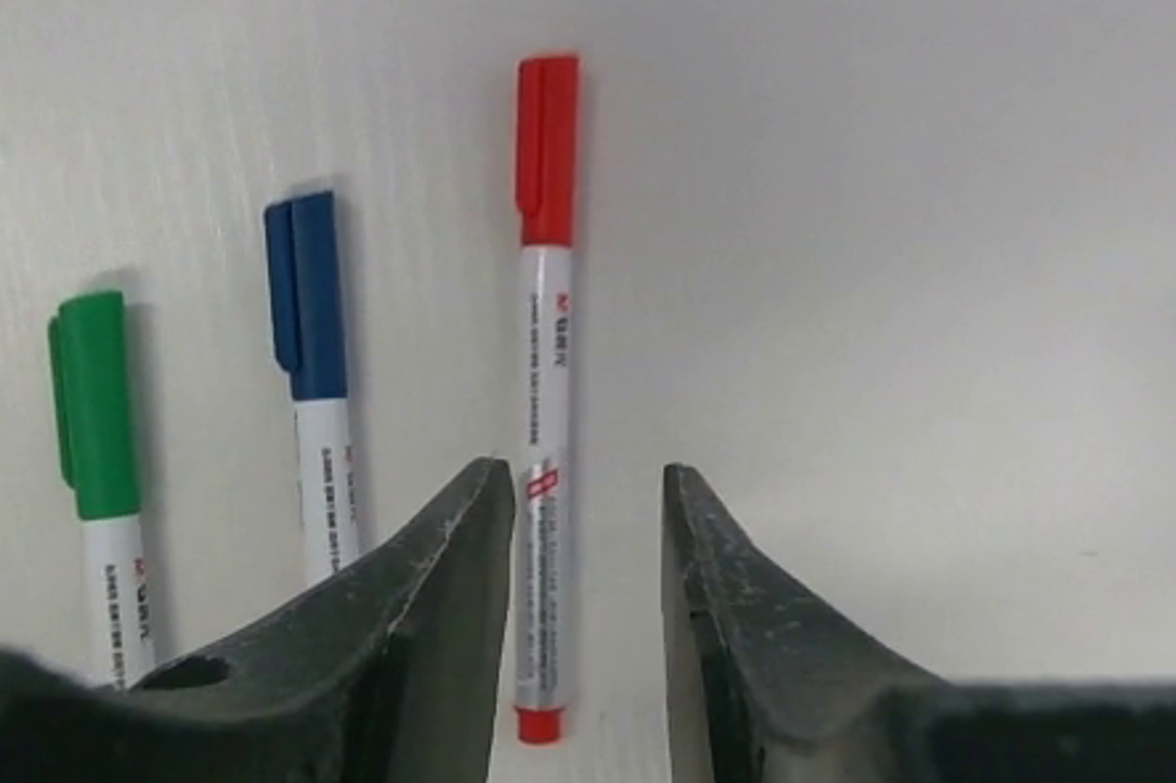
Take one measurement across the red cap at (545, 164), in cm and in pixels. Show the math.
Physical size ≈ 3.8 cm
Edges: (544, 242), (548, 56)
Size in the image = √((548 − 544)² + (242 − 56)²) = 186 px
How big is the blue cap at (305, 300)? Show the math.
Physical size ≈ 3.9 cm
Edges: (297, 196), (314, 400)
Size in the image = √((314 − 297)² + (400 − 196)²) = 205 px
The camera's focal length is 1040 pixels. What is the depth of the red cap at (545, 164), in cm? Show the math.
Depth = focal length × physical size ÷ size in the image = 1040 × 3.8 ÷ 186 = 21.2 cm
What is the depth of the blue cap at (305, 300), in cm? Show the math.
Depth = focal length × physical size ÷ size in the image = 1040 × 3.9 ÷ 205 = 19.8 cm
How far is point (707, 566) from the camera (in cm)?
10.1
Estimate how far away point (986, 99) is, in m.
0.24
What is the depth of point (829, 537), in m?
0.23
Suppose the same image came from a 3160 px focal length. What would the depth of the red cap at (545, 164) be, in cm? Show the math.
Depth = focal length × physical size ÷ size in the image = 3160 × 3.8 ÷ 186 = 64.6 cm
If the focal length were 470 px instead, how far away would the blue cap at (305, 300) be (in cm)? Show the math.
Depth = focal length × physical size ÷ size in the image = 470 × 3.9 ÷ 205 = 8.9 cm
